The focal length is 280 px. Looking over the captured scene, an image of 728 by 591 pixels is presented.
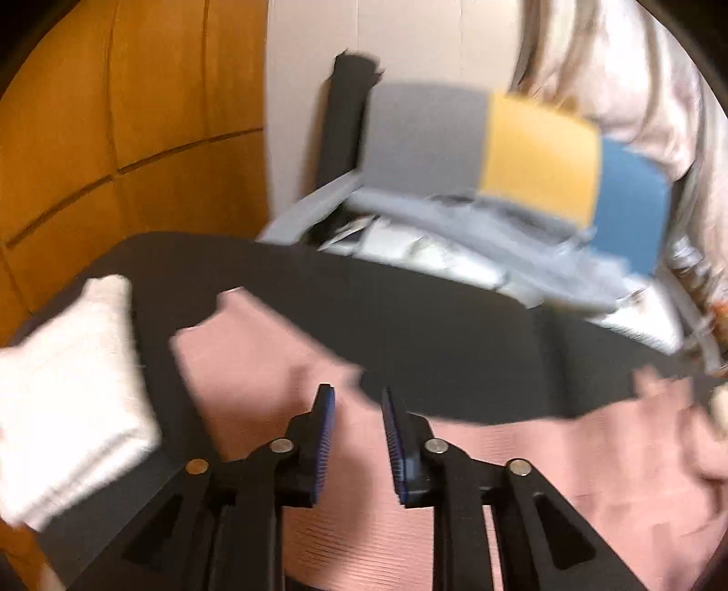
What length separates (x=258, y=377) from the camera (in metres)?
0.217

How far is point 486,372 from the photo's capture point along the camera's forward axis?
23.6 cm

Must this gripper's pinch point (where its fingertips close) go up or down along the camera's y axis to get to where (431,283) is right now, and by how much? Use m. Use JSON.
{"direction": "up", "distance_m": 0.078}

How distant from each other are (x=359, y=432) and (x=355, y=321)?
0.409ft

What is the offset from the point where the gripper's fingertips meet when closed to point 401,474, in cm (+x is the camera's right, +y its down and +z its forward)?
(1.3, 1.0, -5.9)

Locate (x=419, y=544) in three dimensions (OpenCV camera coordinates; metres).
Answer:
(0.036, 0.133, 0.121)

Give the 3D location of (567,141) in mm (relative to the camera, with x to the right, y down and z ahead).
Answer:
(624, -526, 528)

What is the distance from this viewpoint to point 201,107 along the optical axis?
0.622m

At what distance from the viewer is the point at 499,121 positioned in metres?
0.582

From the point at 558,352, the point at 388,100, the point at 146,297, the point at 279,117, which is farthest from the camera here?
the point at 279,117

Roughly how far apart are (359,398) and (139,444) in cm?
18.2

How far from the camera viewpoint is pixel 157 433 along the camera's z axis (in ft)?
0.558

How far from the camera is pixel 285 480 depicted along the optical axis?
0.223 ft

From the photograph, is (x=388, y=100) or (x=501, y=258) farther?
(x=388, y=100)

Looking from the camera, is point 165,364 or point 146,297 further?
point 146,297

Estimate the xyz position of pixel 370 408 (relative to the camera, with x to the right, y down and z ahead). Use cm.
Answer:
(0.9, 6.8, 20.1)

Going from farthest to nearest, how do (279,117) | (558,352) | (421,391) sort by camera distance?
(279,117) → (558,352) → (421,391)

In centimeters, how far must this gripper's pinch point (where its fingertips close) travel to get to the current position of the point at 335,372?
9.7

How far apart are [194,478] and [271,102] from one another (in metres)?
1.349

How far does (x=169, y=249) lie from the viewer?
405 millimetres

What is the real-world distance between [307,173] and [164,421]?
1166 millimetres

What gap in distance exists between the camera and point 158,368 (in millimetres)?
220

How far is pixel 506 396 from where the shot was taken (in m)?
0.215

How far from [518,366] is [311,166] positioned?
3.757 feet

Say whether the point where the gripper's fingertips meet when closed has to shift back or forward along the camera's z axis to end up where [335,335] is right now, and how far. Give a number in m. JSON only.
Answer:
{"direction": "forward", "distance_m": 0.135}

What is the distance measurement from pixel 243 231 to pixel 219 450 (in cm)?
113.4

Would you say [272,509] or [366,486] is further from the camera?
[366,486]
